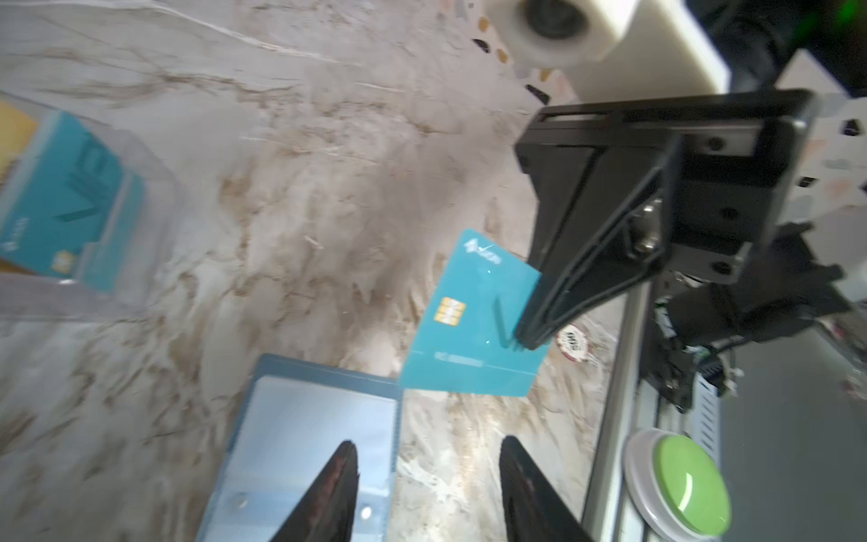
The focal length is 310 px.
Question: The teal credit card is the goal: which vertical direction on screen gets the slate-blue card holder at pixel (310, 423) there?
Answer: up

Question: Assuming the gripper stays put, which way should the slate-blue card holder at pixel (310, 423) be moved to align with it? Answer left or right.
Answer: right

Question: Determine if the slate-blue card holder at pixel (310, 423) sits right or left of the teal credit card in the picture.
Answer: left

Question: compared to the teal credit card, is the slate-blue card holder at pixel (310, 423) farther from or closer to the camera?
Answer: farther

